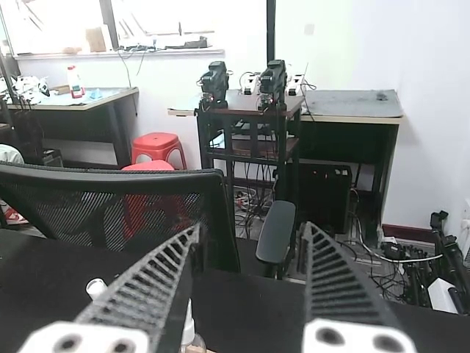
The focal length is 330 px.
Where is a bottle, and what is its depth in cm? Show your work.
Position in the image: (77, 90)
Edge pixels: (69, 66), (79, 97)
Size in the image = √((79 − 69)² + (97 − 66)²) = 33 px
Actual size ≈ 17.7 cm
Depth = focal length × actual size ÷ size in the image = 330 × 17.7 ÷ 33 = 177.0 cm
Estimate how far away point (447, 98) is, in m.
1.45
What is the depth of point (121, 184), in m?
0.48
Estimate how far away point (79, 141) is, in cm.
241.1
